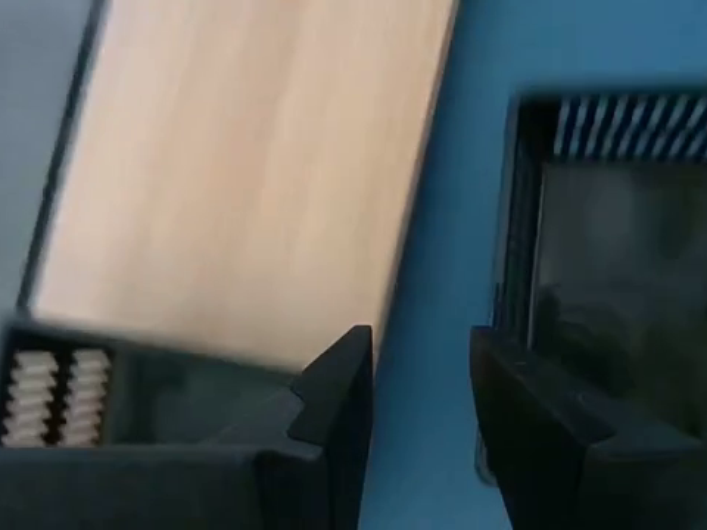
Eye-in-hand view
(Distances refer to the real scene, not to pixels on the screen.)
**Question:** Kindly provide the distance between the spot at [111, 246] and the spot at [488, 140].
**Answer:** 199 millimeters

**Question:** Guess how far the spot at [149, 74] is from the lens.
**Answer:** 253 millimeters

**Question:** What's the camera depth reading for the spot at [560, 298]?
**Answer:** 219 millimeters

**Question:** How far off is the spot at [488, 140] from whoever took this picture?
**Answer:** 238 millimeters

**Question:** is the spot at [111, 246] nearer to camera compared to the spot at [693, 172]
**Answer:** No

